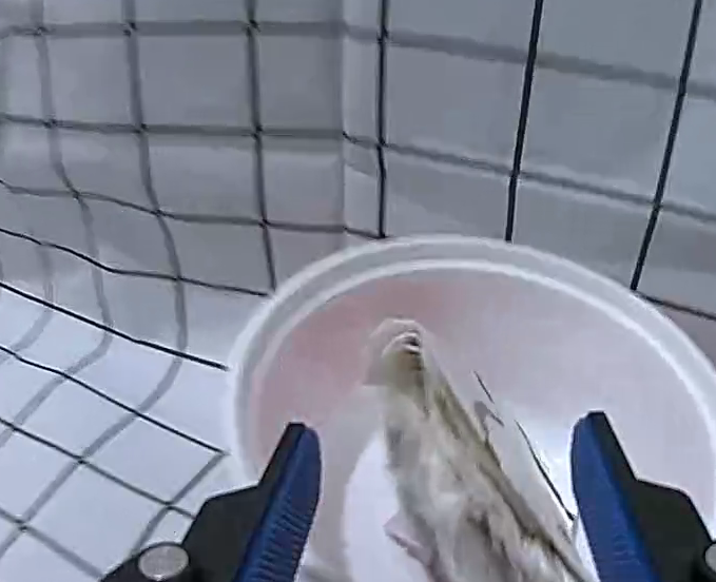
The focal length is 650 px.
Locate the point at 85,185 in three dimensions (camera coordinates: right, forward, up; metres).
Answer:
(-0.119, 0.262, 0.045)

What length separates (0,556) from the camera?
0.675ft

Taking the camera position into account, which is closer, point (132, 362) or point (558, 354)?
point (558, 354)

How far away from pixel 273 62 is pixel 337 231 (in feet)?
0.225

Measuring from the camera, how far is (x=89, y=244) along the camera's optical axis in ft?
0.951

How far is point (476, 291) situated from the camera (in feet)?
0.711

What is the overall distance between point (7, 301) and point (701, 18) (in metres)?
0.364

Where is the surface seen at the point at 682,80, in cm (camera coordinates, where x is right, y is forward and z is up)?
(9.5, 16.8, 6.3)

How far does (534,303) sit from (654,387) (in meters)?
0.050

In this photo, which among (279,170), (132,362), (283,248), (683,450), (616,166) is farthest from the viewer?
(132,362)

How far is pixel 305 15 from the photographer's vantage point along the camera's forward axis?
0.645 ft

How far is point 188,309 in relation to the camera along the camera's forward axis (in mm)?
293

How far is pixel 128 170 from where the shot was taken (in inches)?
9.82

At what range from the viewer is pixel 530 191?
0.205m

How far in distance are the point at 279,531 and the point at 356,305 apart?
4.51 inches

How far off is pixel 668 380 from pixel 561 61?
104 millimetres

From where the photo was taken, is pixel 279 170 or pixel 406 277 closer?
pixel 406 277

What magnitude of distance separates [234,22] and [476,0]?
81mm

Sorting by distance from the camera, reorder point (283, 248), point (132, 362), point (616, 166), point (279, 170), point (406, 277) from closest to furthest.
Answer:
point (616, 166), point (406, 277), point (279, 170), point (283, 248), point (132, 362)

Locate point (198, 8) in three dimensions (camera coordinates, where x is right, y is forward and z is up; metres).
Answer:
(-0.057, 0.203, 0.095)

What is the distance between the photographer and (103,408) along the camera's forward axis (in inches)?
10.85

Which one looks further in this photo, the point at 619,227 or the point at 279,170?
the point at 279,170

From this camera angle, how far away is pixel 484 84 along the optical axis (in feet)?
0.629
